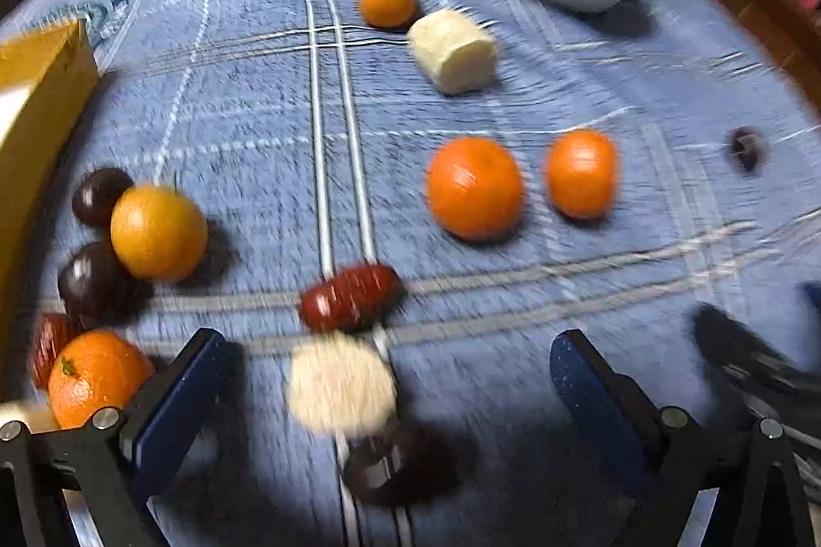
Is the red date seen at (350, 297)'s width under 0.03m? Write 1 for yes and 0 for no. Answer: 1
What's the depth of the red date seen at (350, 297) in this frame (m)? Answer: Its depth is about 0.11m.
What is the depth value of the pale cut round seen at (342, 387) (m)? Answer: The pale cut round seen at (342, 387) sits about 0.10m away.
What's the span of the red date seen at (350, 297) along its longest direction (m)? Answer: Around 0.03m long.
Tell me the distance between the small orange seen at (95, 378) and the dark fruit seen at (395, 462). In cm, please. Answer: 8cm
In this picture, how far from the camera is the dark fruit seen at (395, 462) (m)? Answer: The camera is 0.08m from the dark fruit seen at (395, 462).
